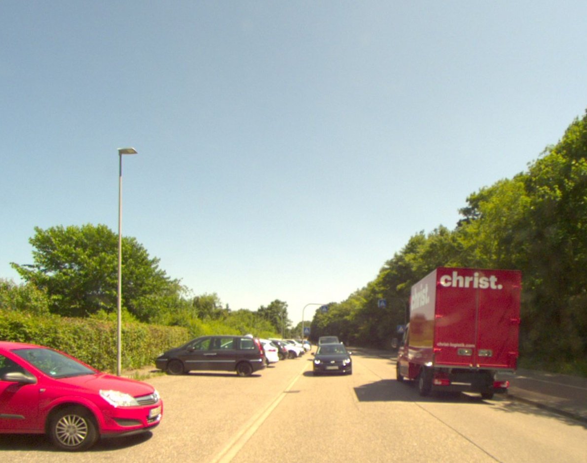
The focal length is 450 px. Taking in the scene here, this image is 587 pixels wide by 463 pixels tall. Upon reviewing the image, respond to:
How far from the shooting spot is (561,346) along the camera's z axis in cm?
1919

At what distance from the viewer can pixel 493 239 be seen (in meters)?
37.7

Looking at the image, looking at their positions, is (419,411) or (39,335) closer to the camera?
(419,411)

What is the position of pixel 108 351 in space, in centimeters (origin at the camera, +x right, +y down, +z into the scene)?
(-707, 464, 1727)

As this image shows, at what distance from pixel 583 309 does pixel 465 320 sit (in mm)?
9142

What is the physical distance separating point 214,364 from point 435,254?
28.1 m

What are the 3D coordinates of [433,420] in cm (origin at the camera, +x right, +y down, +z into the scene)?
(308, 407, 902)

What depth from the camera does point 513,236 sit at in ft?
93.5

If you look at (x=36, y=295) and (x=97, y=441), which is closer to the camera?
(x=97, y=441)

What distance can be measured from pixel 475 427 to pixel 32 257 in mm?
35332

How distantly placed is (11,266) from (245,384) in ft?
71.0

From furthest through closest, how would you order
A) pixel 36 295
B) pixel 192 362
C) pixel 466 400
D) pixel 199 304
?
pixel 199 304 > pixel 192 362 > pixel 36 295 > pixel 466 400

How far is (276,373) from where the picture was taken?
70.0 feet

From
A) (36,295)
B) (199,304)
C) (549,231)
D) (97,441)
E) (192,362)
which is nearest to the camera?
(97,441)

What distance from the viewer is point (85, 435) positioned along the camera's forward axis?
568 centimetres

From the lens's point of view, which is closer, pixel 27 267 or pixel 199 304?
pixel 27 267

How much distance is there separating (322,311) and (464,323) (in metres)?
45.1

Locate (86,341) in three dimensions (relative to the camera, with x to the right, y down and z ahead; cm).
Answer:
(-713, 383, 1568)

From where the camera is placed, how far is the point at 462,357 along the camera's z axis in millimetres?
9808

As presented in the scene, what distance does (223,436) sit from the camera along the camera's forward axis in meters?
7.55

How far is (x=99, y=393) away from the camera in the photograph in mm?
6292

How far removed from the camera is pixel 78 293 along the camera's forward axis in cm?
3302

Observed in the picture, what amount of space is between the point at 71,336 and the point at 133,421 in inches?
406
